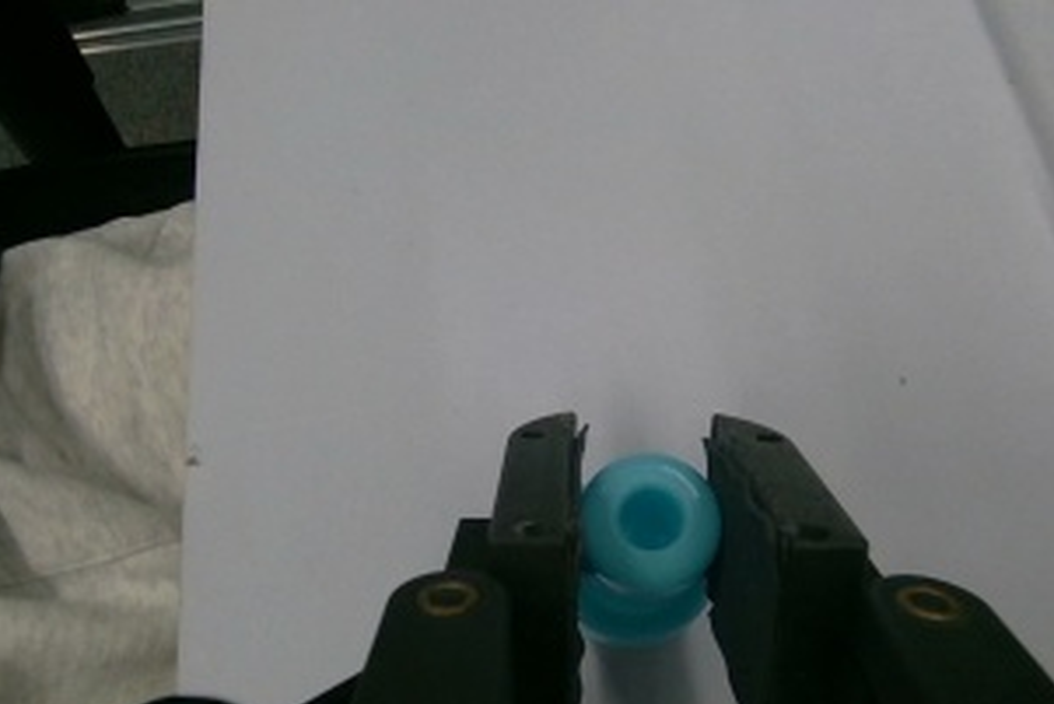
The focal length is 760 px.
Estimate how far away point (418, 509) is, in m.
0.135
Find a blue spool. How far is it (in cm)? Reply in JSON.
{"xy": [653, 520], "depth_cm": 9.2}
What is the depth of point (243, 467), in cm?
14.0
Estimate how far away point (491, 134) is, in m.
0.162
